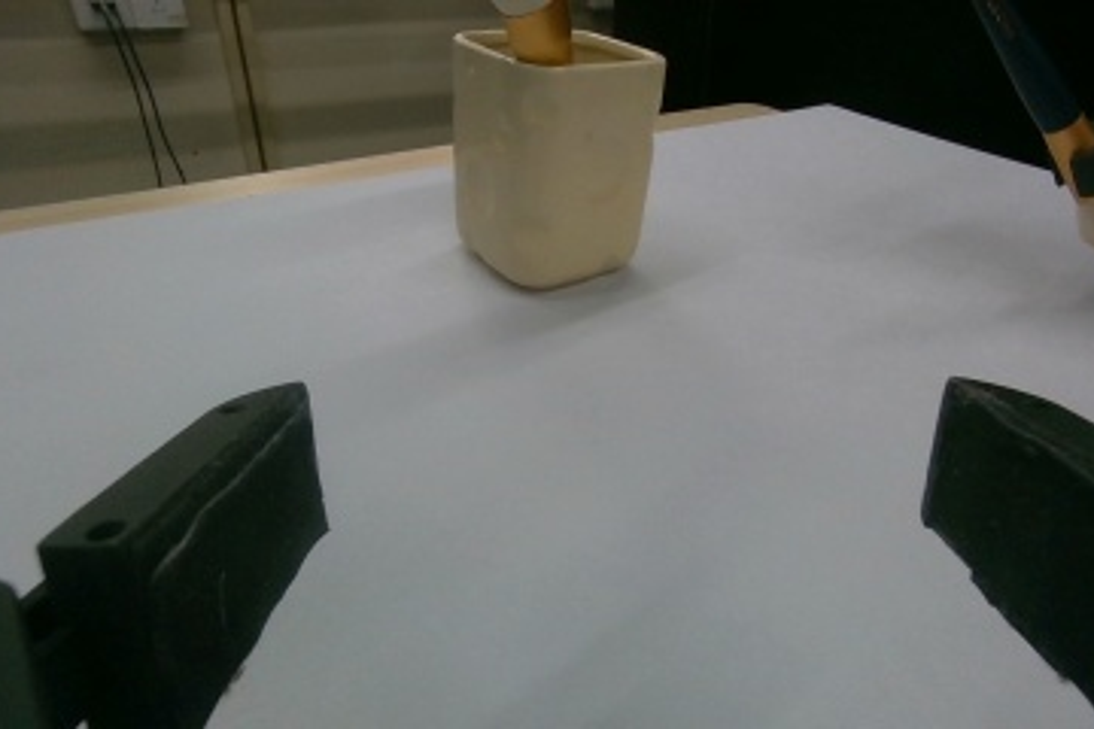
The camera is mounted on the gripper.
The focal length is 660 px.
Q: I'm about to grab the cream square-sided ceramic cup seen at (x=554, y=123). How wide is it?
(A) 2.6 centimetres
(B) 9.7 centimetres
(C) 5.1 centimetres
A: (B)
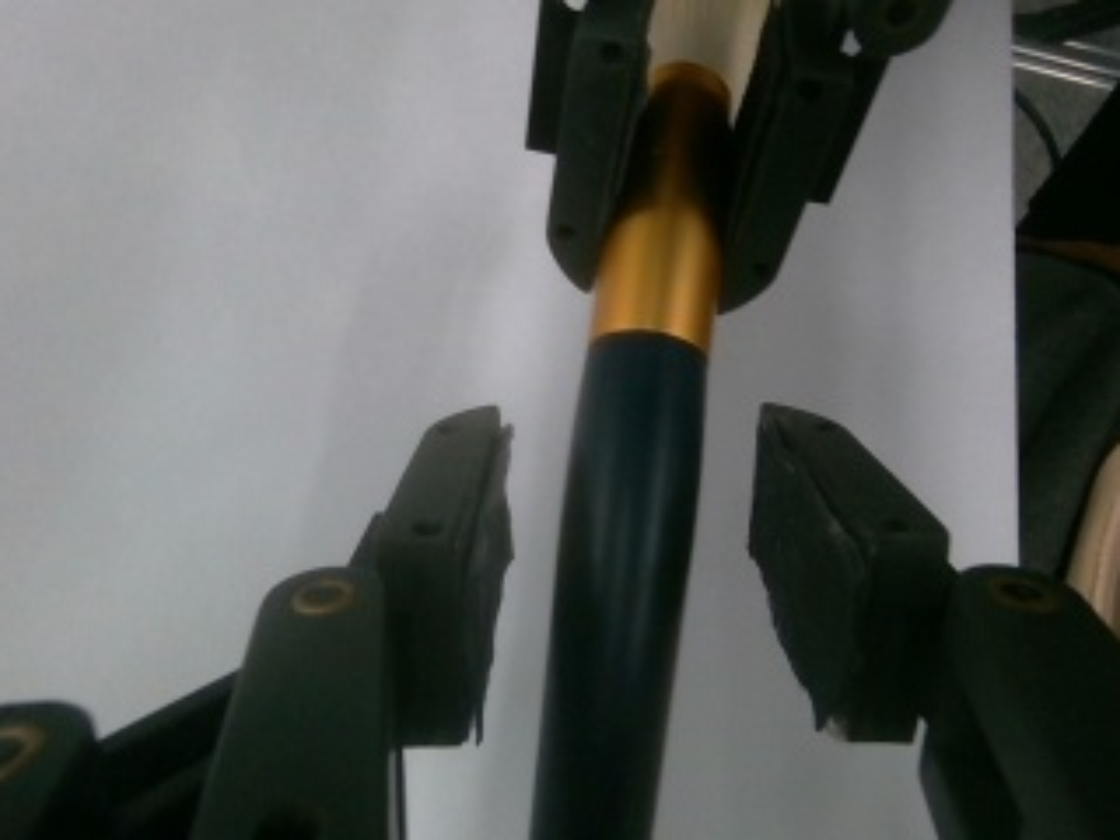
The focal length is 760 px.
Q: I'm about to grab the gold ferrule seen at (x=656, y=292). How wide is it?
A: 1.4 centimetres
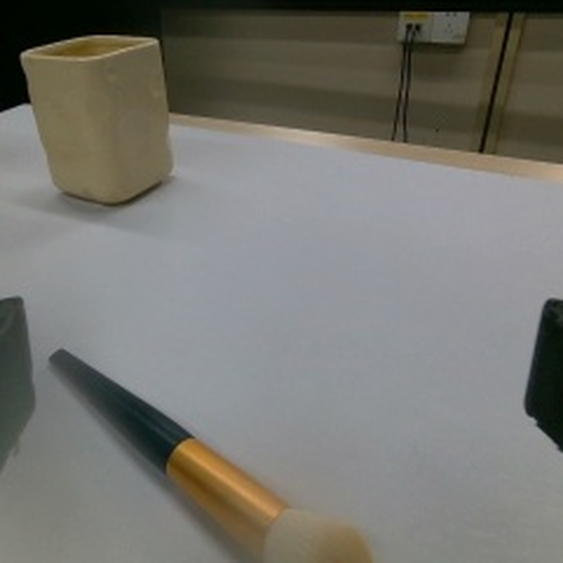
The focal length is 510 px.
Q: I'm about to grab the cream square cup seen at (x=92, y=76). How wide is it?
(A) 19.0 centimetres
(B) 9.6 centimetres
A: (B)
